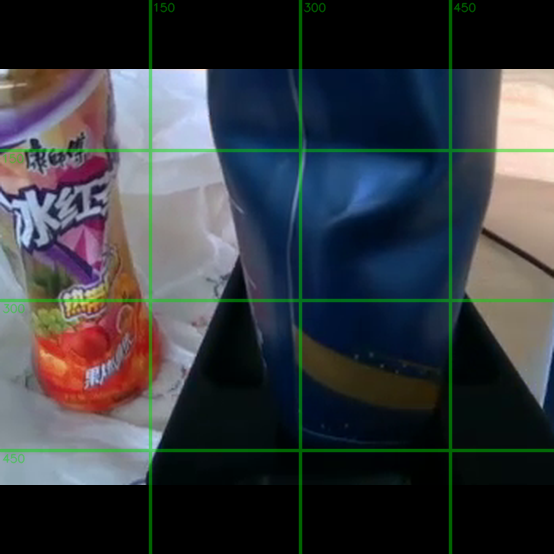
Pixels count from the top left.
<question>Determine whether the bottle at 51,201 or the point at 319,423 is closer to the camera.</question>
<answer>point at 319,423</answer>
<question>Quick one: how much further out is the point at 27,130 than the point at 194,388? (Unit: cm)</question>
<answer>9.7</answer>
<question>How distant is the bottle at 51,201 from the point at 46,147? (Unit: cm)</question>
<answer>2.2</answer>
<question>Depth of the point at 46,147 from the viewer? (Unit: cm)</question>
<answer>18.3</answer>
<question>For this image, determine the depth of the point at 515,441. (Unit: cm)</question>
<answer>7.2</answer>
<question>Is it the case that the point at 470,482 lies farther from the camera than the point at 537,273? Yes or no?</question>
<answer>no</answer>
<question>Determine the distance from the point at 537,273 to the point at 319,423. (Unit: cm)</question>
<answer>34.9</answer>
